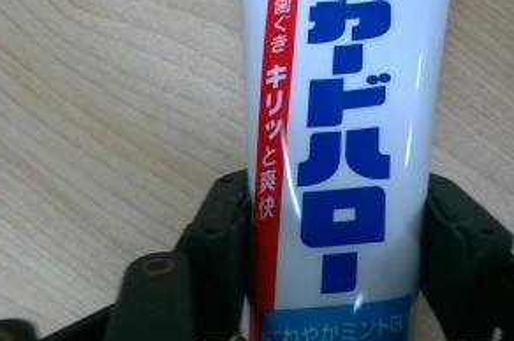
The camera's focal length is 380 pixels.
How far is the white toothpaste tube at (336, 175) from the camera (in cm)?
8.4
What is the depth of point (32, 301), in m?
0.114
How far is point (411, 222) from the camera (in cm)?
7.9
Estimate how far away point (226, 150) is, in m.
0.113
